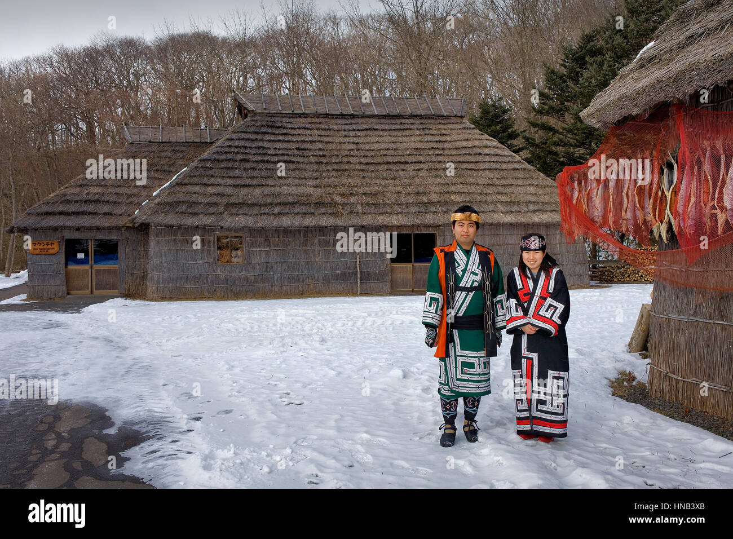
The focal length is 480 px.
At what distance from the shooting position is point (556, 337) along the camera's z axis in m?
3.49

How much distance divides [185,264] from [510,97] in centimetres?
1741

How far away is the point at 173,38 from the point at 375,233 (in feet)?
74.0

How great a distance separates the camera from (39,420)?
4.15m

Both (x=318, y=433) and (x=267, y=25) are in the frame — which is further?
(x=267, y=25)

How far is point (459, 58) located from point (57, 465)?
24.3 m

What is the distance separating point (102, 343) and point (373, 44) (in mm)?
22541

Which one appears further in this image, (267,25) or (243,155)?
(267,25)

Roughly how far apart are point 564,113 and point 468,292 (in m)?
17.8

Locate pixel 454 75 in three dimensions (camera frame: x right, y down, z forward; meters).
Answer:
(4.27, -9.46, 23.39)

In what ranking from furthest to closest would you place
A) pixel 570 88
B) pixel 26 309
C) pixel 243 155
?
pixel 570 88 > pixel 243 155 > pixel 26 309

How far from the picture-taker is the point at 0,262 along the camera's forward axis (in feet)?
77.7

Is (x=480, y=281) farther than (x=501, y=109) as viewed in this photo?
No

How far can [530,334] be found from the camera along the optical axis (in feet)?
11.7

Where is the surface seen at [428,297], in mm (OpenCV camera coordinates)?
(463, 212, 3566)

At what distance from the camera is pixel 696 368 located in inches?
166

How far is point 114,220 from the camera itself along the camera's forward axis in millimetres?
12547

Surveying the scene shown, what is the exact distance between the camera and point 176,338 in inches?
294

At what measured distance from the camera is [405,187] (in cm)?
1316

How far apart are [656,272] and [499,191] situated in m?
9.06

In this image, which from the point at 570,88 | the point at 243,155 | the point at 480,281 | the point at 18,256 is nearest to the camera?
the point at 480,281

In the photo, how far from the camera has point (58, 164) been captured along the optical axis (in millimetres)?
23594

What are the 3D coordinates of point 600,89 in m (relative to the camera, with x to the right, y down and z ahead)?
(8.36, -6.43, 17.14)
